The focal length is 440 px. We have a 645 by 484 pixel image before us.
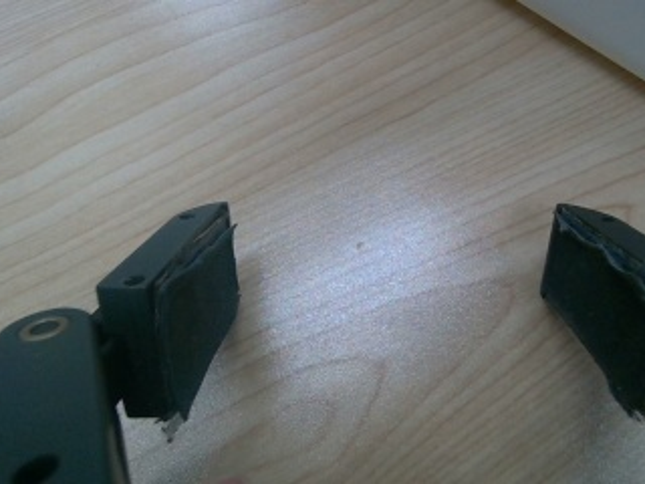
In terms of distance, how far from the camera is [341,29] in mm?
149

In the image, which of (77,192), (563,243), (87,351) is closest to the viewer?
(87,351)

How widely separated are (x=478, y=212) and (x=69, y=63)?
140 millimetres

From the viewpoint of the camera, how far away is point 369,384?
10.1 centimetres

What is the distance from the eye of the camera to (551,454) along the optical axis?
0.09 m

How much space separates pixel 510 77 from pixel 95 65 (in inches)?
5.33

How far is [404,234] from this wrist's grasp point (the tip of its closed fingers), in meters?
0.007

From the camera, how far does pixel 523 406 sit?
95 millimetres

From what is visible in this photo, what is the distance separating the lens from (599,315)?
7.6 cm

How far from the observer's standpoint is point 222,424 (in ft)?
0.33

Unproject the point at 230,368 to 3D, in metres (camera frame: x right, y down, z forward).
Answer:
(-0.021, 0.030, 0.105)

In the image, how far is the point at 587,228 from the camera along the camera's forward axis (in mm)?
79

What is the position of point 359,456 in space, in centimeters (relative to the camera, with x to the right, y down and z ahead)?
(0.8, 4.7, 9.5)

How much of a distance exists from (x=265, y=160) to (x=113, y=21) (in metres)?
0.08

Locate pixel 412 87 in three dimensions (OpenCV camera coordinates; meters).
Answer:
(0.029, -0.049, 0.136)

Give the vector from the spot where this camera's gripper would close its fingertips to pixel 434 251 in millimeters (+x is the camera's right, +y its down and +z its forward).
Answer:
(9, 0, 3)

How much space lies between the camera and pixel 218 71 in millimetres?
145

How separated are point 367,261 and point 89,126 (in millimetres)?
95

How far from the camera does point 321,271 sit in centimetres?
11.4

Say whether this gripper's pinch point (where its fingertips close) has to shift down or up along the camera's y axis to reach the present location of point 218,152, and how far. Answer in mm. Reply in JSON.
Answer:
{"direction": "up", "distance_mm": 28}

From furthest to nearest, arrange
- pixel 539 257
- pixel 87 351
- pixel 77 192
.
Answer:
1. pixel 77 192
2. pixel 539 257
3. pixel 87 351

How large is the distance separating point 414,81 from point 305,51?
3.8 cm

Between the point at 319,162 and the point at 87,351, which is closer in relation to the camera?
the point at 87,351

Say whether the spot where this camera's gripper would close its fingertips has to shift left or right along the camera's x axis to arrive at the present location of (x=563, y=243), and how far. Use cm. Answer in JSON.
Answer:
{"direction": "right", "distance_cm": 2.9}

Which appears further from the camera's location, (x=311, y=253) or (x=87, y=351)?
(x=311, y=253)

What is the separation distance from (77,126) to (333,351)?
0.343 feet
